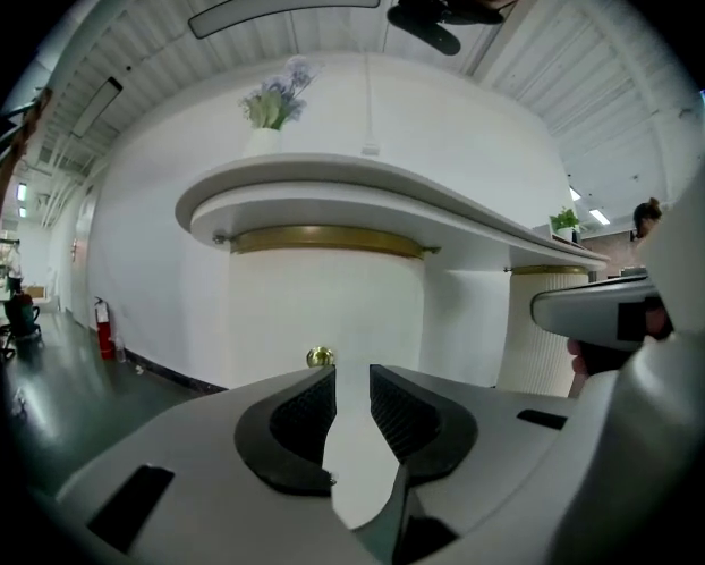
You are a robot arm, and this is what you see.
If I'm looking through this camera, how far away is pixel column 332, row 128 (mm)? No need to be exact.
Approximately 680 mm
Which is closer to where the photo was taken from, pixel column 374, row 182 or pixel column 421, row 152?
Pixel column 374, row 182
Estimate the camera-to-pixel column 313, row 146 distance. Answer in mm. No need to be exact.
Approximately 679 mm
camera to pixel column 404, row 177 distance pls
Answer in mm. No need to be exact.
Approximately 115 mm
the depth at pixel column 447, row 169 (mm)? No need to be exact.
Approximately 710 mm
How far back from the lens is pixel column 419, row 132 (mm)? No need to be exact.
Approximately 699 mm
